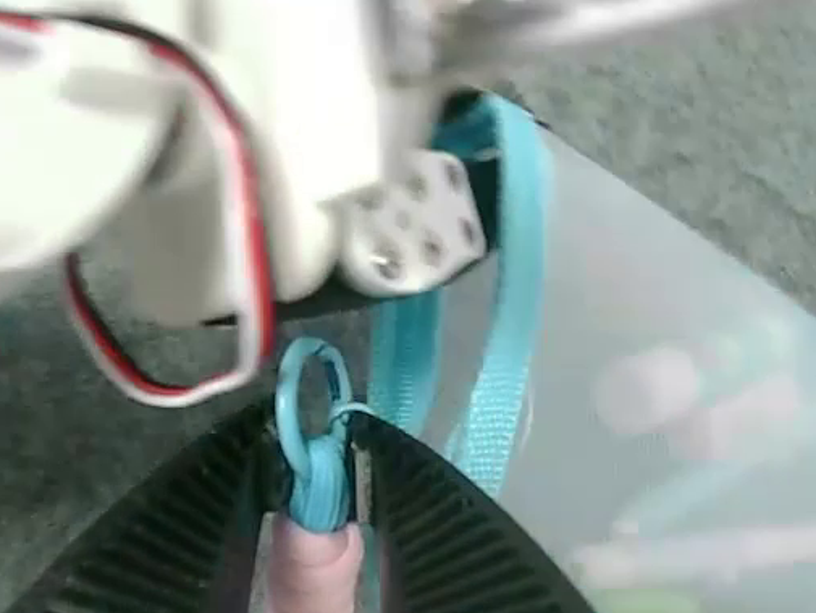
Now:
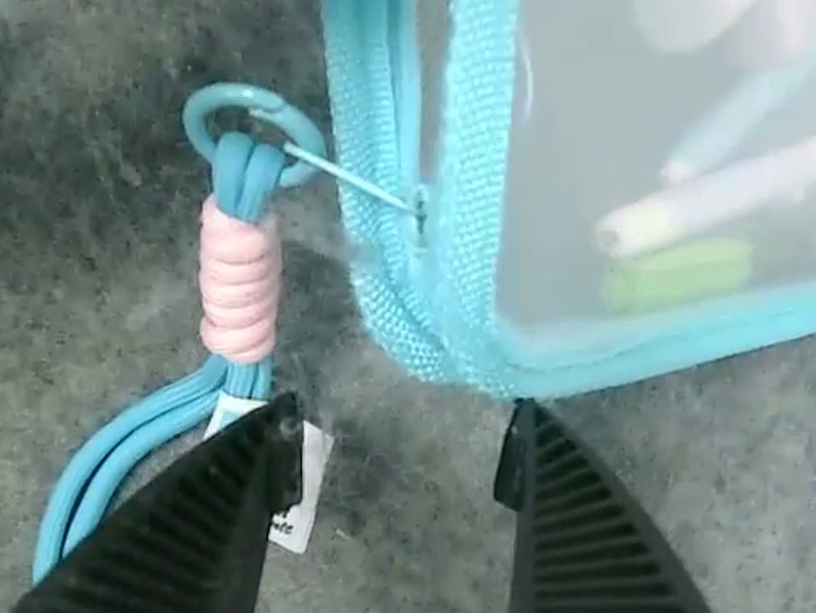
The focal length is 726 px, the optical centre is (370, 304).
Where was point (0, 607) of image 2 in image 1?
out of view
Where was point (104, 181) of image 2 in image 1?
hidden
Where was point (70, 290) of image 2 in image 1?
hidden
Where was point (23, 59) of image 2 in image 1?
[147, 350]
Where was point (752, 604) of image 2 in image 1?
out of view
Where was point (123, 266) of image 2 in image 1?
hidden
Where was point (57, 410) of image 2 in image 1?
out of view
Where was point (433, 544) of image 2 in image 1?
out of view
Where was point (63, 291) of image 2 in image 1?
hidden
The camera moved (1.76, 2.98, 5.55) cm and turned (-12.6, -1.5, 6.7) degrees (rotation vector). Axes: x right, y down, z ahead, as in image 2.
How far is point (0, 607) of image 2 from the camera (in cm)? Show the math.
In image 1: out of view, so can't triangulate
Depth ≈ 17.0 cm
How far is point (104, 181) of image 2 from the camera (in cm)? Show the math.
In image 1: hidden, so can't triangulate
Depth ≈ 17.7 cm
